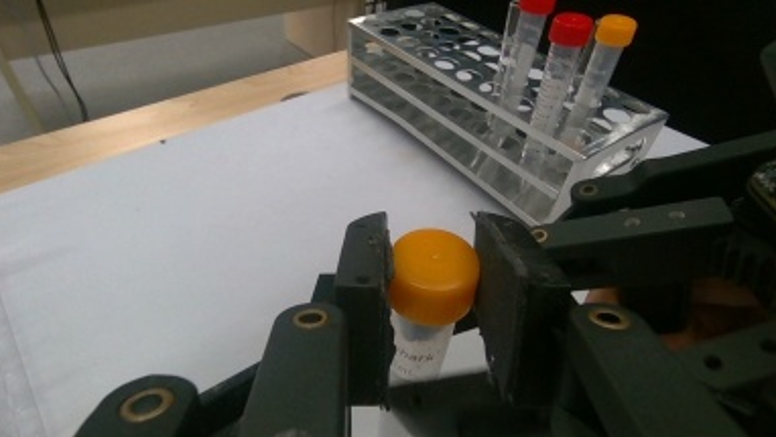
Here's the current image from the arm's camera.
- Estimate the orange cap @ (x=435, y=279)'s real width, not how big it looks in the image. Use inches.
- 0.6 inches.
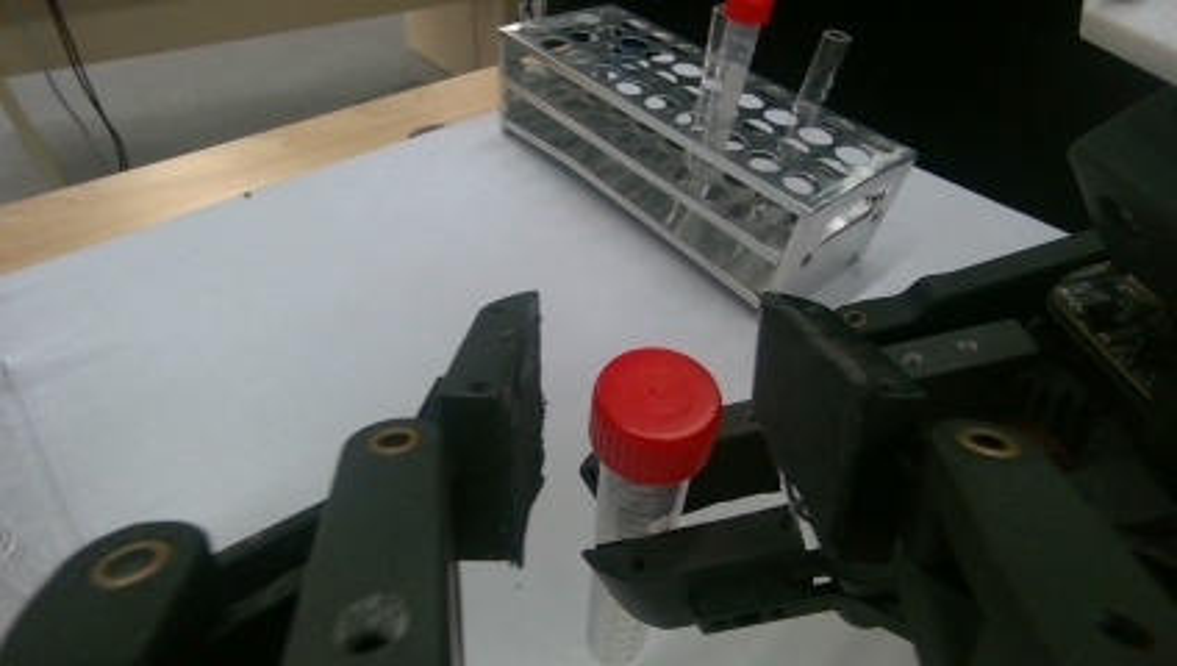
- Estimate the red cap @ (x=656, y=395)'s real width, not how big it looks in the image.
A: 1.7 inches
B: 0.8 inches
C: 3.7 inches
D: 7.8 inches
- B: 0.8 inches
